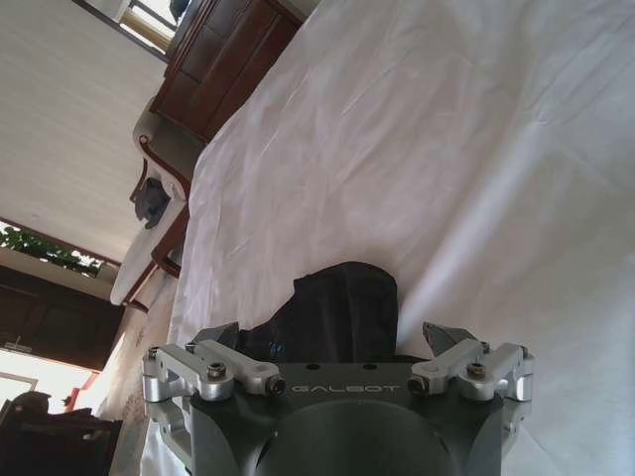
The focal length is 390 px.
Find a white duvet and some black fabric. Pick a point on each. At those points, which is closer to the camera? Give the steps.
White duvet: pixel (440, 143), depth ≈ 47.1 cm
Black fabric: pixel (151, 198), depth ≈ 331.7 cm
Depths: 47.1 < 331.7
Closer: white duvet
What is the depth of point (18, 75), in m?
3.056
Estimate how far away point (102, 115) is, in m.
3.335
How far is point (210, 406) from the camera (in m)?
0.110
